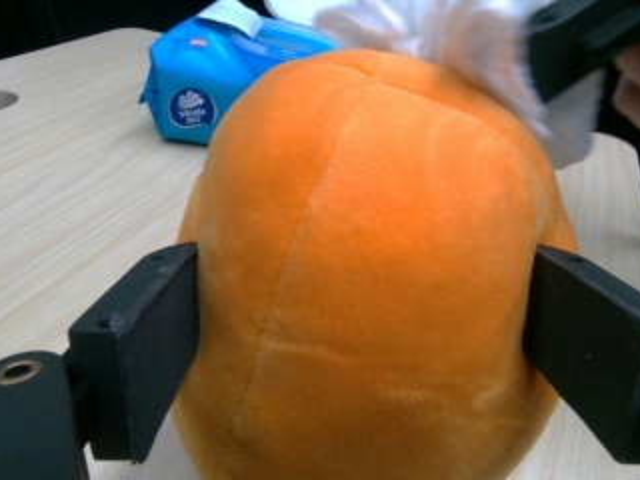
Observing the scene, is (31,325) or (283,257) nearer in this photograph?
(283,257)

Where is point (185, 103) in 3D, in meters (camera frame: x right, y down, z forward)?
(-0.095, -0.096, 0.304)

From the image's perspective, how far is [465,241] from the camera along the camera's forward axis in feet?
0.246

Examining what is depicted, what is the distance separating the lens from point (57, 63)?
449 mm

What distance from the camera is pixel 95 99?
38.5 centimetres

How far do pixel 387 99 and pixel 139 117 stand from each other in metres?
0.336

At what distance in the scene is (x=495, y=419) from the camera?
3.20 inches

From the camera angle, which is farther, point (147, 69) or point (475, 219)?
point (147, 69)

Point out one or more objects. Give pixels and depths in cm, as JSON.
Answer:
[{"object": "ball", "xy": [367, 263], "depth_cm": 7.3}]

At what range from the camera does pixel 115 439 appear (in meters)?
0.064

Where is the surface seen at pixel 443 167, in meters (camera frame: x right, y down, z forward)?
(0.022, -0.013, 0.076)

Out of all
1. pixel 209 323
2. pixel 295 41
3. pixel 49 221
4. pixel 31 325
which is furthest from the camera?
pixel 295 41

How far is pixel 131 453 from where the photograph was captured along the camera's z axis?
6.5 cm

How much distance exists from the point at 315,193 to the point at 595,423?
6.1 centimetres

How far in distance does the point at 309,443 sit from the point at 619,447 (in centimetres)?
5.0

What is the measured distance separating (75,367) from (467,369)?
63 mm

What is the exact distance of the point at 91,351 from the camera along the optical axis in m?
0.062

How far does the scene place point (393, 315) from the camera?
0.239ft
